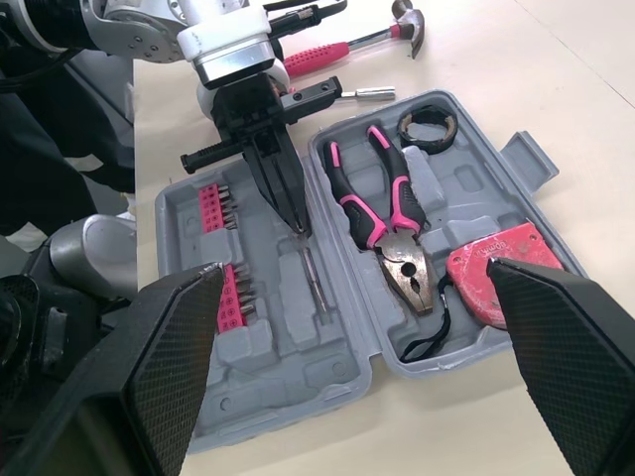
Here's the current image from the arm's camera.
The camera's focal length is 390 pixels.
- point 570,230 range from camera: 10 inches.
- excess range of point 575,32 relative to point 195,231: 2 inches.
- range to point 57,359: 13 inches.
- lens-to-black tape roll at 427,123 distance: 12 inches.
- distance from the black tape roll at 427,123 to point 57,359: 14 inches.
